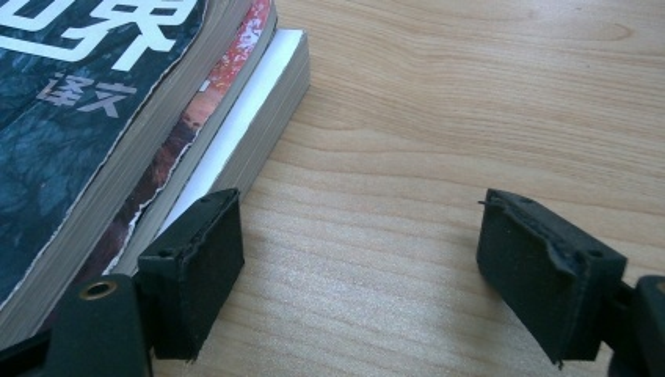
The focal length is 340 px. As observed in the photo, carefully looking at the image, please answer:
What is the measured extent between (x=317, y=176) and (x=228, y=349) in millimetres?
59

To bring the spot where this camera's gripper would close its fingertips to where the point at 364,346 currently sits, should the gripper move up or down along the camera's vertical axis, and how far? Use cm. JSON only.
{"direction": "down", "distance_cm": 3.6}

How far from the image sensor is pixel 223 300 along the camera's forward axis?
0.251ft

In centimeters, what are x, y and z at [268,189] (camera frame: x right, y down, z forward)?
(-2.1, 0.0, 11.6)

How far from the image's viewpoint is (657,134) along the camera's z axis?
0.415ft

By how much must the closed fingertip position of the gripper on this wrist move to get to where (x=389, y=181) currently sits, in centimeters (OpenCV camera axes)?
(1.1, -0.9, 0.5)

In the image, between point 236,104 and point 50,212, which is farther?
point 236,104

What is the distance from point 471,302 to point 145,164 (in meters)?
0.098

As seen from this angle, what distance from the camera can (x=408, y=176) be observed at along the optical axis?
11.8 centimetres

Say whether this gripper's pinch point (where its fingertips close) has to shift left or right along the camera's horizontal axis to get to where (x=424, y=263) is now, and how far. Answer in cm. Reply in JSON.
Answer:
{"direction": "right", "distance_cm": 1.9}

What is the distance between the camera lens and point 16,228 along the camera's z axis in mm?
74

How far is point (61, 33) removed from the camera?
0.108 metres

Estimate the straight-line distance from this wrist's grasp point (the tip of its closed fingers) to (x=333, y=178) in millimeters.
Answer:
14

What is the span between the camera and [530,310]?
0.070 metres

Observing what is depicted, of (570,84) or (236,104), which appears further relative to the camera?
(570,84)

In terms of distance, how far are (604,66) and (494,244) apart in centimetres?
11.9

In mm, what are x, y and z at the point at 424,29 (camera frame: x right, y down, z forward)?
(43, -73, 157)

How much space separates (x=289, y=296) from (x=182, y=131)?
0.056 metres

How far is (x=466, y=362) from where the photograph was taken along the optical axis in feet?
0.296

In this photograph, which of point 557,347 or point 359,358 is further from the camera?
point 359,358

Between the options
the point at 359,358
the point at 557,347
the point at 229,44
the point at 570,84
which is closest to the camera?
the point at 557,347

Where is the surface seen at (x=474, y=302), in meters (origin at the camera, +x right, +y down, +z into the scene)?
(0.041, 0.033, 0.098)

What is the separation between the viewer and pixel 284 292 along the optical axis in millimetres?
99

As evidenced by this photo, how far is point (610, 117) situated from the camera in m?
0.131

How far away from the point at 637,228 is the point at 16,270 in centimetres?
16.6

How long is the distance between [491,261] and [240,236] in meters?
0.062

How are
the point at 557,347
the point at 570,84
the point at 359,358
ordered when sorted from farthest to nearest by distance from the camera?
the point at 570,84
the point at 359,358
the point at 557,347
